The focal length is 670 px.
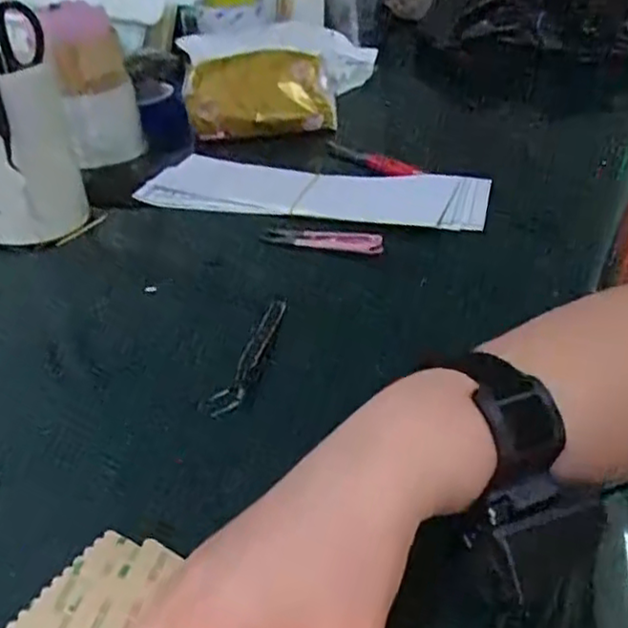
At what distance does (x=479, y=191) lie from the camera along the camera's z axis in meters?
0.554

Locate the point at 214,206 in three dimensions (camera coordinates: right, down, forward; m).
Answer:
(-0.086, -0.093, 0.586)

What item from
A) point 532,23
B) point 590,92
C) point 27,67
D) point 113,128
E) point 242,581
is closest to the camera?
point 242,581

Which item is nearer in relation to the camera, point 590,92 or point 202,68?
point 202,68

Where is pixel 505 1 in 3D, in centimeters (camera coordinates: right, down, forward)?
(24.5, -40.0, 86.1)

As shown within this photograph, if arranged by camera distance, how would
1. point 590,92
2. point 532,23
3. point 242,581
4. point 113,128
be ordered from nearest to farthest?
point 242,581 → point 113,128 → point 532,23 → point 590,92

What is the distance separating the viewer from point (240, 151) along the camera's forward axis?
2.338 feet

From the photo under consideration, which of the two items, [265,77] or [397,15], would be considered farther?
[397,15]

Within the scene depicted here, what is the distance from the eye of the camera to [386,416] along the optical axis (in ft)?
0.849

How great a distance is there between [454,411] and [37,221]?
0.412 m

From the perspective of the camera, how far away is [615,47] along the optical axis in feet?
2.963

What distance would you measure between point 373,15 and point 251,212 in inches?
23.24

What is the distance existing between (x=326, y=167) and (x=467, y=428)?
0.481m

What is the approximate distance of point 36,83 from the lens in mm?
513

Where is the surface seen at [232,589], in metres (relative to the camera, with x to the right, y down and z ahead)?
(-0.026, 0.087, 0.210)

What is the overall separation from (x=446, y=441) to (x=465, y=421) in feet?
0.038

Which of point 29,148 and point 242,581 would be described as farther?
point 29,148

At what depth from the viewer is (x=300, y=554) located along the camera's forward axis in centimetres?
21.8

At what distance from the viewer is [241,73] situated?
0.688m

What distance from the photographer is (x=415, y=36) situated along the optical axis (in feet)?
3.321

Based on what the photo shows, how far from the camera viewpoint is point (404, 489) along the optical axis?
24.1 cm

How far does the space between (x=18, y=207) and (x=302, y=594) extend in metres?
0.430

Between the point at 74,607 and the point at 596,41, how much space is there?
3.005ft
